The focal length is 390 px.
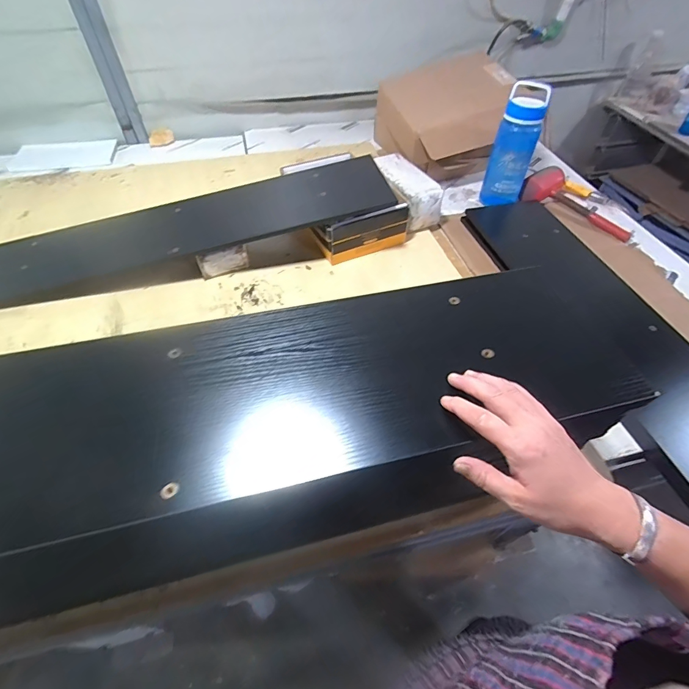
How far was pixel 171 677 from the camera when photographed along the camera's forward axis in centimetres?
109.7

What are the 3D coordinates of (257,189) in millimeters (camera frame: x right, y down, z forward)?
(-217, -387, 967)

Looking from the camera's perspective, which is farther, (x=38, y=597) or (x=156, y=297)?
(x=156, y=297)

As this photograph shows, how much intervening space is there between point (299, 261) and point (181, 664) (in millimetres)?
1196

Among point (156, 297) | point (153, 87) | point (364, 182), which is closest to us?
point (156, 297)

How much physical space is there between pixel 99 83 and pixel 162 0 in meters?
0.31

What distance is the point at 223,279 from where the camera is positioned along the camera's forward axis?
0.88 metres

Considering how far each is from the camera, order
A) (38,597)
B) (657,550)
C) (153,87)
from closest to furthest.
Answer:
(657,550)
(38,597)
(153,87)

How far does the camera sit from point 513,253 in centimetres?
98.9

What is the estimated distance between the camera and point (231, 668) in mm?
1149

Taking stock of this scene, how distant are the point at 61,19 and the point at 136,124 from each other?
298mm

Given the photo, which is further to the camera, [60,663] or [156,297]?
[60,663]

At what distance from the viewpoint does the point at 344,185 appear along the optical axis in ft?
3.15

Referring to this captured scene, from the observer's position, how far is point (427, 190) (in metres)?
0.96

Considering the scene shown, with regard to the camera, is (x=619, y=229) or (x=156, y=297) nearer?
(x=156, y=297)

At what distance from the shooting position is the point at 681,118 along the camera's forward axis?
1740 mm

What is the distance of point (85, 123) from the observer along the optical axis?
51.35 inches

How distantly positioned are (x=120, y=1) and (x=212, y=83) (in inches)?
11.95

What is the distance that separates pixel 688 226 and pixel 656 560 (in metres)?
1.83

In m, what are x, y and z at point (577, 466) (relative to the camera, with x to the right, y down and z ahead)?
(0.189, 0.099, 0.315)

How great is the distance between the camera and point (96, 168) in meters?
1.19

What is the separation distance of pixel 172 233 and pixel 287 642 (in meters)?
1.25

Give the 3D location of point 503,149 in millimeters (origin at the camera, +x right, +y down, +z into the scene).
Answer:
(431, -529, 1050)
